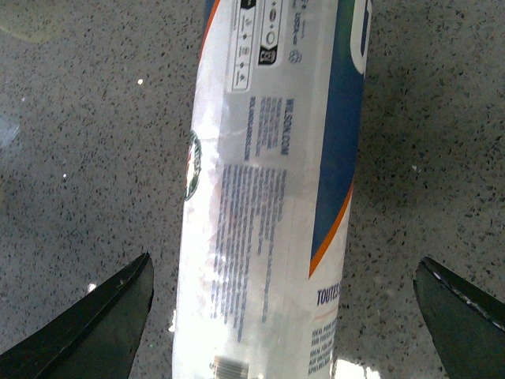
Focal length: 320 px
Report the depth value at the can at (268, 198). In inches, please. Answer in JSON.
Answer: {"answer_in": 4.4}
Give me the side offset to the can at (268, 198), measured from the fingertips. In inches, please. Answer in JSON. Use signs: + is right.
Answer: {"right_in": -0.1}
